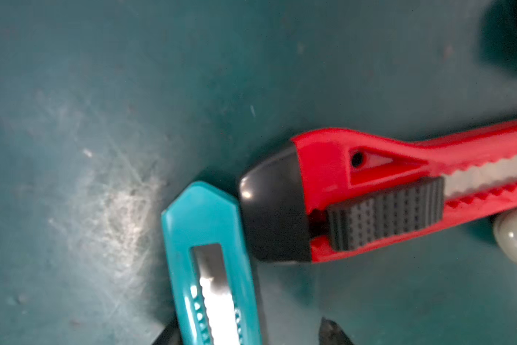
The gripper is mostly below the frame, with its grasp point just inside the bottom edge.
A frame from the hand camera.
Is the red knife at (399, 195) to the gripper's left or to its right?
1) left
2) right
2)
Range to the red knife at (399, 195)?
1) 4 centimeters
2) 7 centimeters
2)
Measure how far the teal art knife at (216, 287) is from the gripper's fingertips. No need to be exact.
3 centimeters
